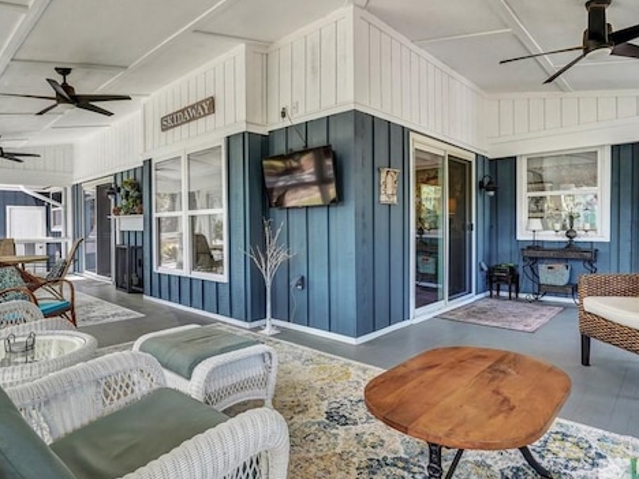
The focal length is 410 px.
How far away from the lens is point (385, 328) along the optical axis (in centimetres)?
450

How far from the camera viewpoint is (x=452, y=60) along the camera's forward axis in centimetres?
530

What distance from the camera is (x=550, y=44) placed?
14.2 feet

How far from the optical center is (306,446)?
2.17m

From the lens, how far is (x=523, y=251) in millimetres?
6468

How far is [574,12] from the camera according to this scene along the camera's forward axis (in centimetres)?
360

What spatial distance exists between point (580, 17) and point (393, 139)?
1951mm

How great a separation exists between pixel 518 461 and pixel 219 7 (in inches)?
160

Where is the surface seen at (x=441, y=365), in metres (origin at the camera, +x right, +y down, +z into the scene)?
(0.61, 0.63, 2.10)

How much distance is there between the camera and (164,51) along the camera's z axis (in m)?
4.52

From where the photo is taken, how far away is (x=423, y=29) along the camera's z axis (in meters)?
4.42

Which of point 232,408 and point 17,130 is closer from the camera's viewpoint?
point 232,408

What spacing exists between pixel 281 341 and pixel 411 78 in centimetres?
338

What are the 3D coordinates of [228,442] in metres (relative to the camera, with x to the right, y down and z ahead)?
(-0.25, 0.56, 1.12)

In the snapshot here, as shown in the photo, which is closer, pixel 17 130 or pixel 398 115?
pixel 398 115

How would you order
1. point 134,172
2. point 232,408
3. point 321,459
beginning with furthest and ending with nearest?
point 134,172
point 232,408
point 321,459

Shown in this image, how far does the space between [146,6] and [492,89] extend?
16.8 ft

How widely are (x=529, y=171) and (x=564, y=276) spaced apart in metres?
1.76

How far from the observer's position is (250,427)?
119 cm

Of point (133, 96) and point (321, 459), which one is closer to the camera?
point (321, 459)

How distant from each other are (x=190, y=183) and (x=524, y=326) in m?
4.55

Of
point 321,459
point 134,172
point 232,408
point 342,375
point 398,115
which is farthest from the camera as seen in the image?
point 134,172

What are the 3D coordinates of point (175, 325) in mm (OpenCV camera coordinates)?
(-1746, 1034, 4876)
